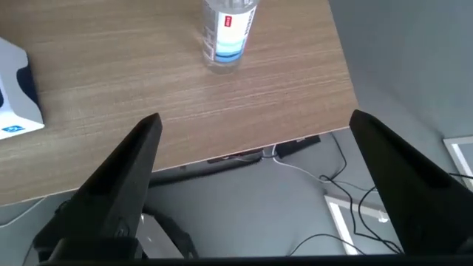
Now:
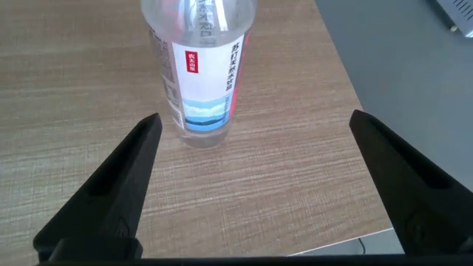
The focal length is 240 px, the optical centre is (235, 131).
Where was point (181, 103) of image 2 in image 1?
[215, 44]
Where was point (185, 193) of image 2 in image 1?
[213, 105]
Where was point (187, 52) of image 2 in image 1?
[226, 16]
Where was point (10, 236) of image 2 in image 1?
[109, 132]
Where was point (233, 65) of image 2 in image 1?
[249, 21]
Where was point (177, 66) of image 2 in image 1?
[219, 23]
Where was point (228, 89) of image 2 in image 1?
[245, 34]
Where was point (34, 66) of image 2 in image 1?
[89, 13]
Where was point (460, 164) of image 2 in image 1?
[443, 91]
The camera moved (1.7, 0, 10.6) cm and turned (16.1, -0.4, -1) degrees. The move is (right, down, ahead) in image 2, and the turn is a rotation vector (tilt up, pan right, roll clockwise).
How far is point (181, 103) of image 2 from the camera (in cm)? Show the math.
Same point in image 1: (215, 44)
Lens distortion: small
With the camera's turn undone = (215, 44) rotated by (-16.1, 0.4, 1) degrees = (219, 115)
Parallax in x = 219 - 181 = 38 px
Pixels from centre = 219 - 235 = -16 px
Depth = (focal length × move right - pixels from centre × move ahead) / parallax = (240 × 1.7 - (-16) × 10.6) / 38 = (408 - (-169.6)) / 38 = 577.6 / 38 = 15.2 cm
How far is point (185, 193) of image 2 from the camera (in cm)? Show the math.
Same point in image 1: (213, 105)
Lens distortion: small
With the camera's turn undone = (213, 105) rotated by (-16.1, 0.4, 1) degrees = (214, 173)
Parallax in x = 214 - 185 = 29 px
Pixels from centre = 214 - 235 = -21 px
Depth = (focal length × move right - pixels from centre × move ahead) / parallax = (240 × 1.7 - (-21) × 10.6) / 29 = (408 - (-222.6)) / 29 = 630.6 / 29 = 21.7 cm
